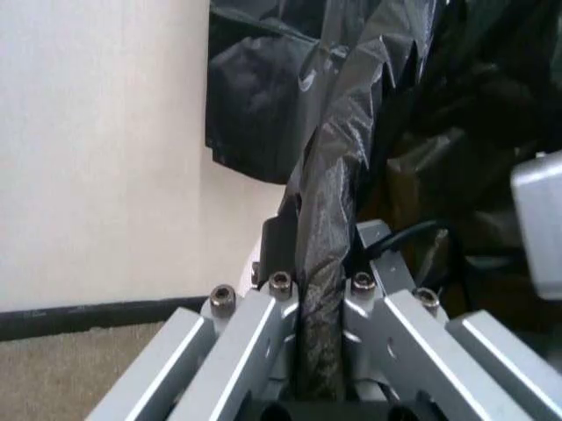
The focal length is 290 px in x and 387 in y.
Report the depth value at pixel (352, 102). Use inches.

approximately 3.9 inches

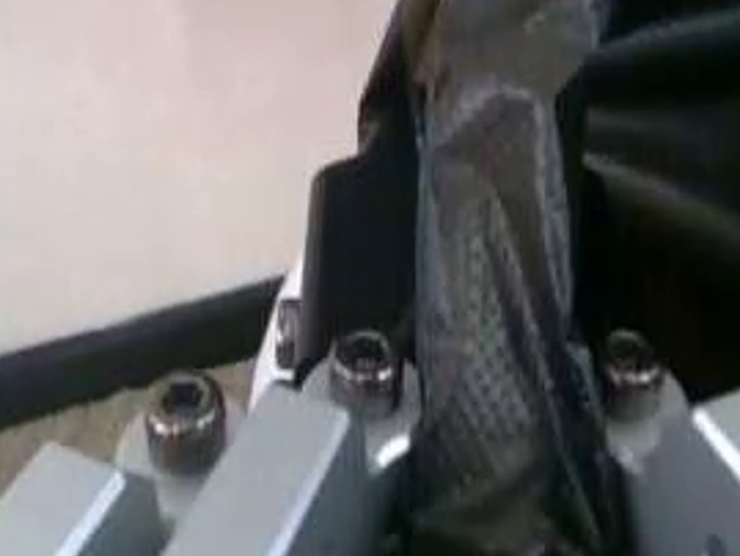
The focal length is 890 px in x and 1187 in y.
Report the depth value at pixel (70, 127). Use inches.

approximately 19.3 inches

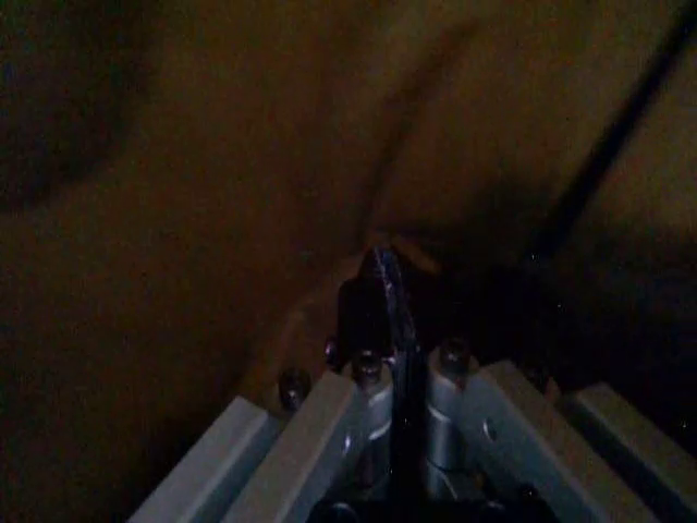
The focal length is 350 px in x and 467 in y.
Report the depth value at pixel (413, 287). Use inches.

approximately 4.7 inches

